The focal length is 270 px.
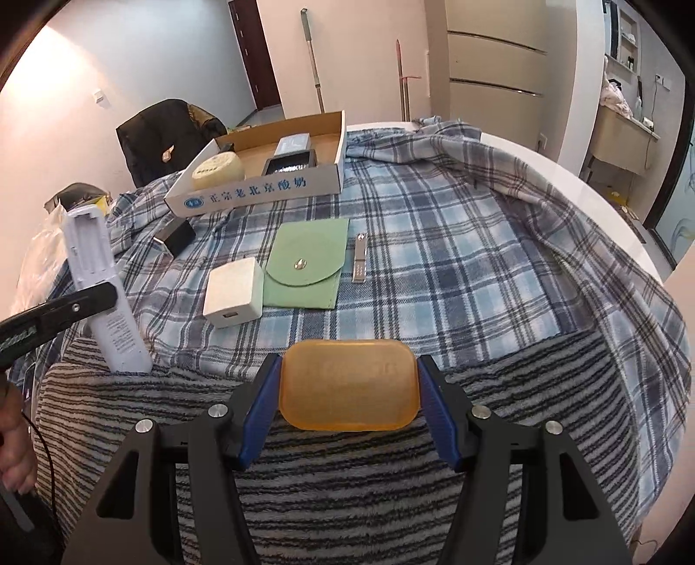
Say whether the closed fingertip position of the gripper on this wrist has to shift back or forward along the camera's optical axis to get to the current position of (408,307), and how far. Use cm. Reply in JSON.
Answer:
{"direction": "forward", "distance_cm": 5.7}

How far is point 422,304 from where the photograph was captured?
186mm

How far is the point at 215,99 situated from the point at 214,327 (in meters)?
3.552

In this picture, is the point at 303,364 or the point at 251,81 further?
the point at 251,81

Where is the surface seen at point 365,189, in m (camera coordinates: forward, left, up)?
(0.285, -0.021, 0.113)

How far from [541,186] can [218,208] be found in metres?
0.368

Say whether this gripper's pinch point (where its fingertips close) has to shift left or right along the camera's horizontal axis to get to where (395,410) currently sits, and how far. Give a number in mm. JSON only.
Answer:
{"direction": "right", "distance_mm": 19}

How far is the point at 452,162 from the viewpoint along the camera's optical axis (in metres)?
0.275

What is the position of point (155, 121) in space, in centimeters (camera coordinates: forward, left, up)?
(95.3, 104.4, 92.1)

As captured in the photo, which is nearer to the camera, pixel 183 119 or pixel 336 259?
pixel 336 259

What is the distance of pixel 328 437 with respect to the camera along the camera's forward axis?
118mm

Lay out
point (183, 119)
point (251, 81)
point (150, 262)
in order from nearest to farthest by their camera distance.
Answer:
point (150, 262), point (183, 119), point (251, 81)

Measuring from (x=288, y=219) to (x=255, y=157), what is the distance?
0.192 meters

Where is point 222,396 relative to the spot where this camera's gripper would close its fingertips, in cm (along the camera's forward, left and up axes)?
(1.2, 7.7, -2.8)

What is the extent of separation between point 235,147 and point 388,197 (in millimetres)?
312

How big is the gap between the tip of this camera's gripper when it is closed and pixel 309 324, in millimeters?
67

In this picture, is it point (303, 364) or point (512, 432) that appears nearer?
point (512, 432)

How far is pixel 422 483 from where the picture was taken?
0.091m

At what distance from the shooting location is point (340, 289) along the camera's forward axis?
20.4 centimetres

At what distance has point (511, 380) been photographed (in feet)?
0.372

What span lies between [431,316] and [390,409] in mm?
94

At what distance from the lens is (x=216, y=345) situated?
186mm

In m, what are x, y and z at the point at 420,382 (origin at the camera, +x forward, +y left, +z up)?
(0.103, -0.031, -0.038)

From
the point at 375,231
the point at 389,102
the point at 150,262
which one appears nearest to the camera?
the point at 375,231

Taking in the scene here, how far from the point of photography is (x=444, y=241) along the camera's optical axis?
0.730 feet

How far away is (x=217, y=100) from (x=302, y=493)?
374.6 centimetres

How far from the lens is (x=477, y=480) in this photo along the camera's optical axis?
0.147 ft
